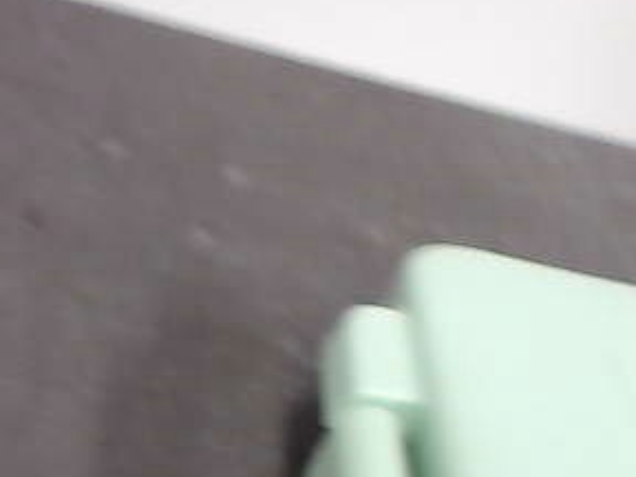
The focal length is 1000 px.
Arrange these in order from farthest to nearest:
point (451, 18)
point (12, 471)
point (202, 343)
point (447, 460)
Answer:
point (451, 18), point (202, 343), point (12, 471), point (447, 460)

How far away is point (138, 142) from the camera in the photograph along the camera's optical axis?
0.552 meters

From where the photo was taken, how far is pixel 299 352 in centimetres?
43.6

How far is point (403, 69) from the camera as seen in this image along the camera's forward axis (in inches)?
28.72

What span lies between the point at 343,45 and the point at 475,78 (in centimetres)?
10.1

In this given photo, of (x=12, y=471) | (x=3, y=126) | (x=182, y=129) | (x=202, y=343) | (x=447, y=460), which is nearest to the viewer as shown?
(x=447, y=460)

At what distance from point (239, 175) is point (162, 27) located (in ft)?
0.601

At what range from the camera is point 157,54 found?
655 mm

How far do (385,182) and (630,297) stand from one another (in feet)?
0.800

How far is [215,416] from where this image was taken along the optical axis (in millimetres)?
388

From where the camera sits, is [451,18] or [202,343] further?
[451,18]

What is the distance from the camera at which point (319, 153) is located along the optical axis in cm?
60.6

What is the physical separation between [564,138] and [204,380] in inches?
17.16

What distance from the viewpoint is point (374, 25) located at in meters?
0.709

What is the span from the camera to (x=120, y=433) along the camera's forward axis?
36.7 cm

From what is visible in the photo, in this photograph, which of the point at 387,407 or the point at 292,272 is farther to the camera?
the point at 292,272

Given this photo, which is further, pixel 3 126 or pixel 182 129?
pixel 182 129

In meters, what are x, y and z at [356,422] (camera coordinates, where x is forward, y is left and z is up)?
(0.298, -0.011, -0.056)

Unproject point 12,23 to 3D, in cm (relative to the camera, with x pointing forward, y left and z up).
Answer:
(62.8, 17.9, 12.6)

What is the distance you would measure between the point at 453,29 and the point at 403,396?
46.0cm

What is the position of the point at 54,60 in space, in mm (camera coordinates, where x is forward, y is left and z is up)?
(601, 149, 100)

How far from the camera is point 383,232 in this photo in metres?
0.547

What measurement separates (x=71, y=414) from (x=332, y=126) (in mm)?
320
